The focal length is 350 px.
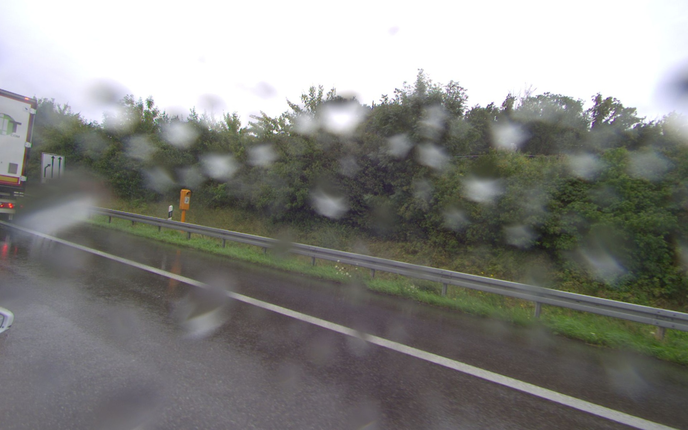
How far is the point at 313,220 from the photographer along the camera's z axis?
1575 cm

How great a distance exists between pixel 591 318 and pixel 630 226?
2456 millimetres

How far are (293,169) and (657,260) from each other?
12.3 metres

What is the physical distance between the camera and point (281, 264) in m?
10.6

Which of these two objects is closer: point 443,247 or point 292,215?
point 443,247

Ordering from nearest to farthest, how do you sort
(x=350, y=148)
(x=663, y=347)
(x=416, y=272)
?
(x=663, y=347), (x=416, y=272), (x=350, y=148)

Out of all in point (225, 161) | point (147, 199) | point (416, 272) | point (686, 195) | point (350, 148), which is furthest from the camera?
point (147, 199)

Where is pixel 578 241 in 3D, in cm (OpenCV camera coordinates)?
(657, 45, 996)

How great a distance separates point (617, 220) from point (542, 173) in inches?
102

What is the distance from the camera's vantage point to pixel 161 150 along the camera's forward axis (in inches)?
779

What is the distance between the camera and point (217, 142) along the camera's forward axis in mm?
19344

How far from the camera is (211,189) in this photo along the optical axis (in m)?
19.5

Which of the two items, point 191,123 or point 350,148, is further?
point 191,123

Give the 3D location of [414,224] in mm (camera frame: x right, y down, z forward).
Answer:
(2562, -18, 13188)

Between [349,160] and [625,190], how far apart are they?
9.33 meters

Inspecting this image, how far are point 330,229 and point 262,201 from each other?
339 centimetres

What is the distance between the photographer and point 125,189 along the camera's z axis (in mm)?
23092

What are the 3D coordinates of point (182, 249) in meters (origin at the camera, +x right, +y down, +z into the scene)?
(-5.86, 0.85, 12.68)

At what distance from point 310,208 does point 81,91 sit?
29.0ft

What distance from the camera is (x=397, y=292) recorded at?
28.2 ft

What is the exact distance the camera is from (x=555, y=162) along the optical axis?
1121 cm

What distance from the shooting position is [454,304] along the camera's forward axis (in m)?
7.92

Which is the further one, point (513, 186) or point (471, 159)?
point (471, 159)
